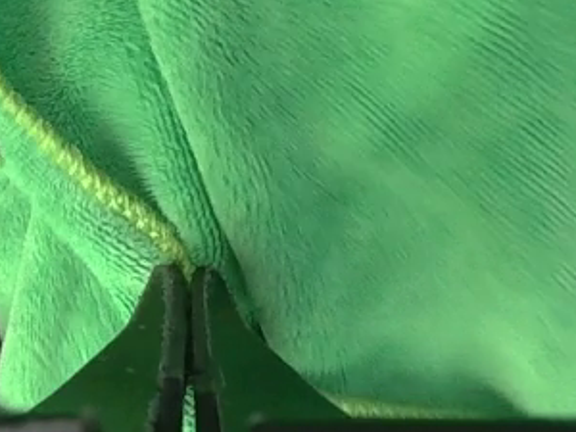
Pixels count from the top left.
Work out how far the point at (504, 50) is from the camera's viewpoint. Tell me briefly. Estimated at 14.1 cm.
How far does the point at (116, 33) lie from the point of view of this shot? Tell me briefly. Roughly 14.1 cm.
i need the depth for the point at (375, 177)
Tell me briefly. About 15.0 cm from the camera.
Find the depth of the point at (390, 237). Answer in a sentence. The point at (390, 237) sits about 15.5 cm away.
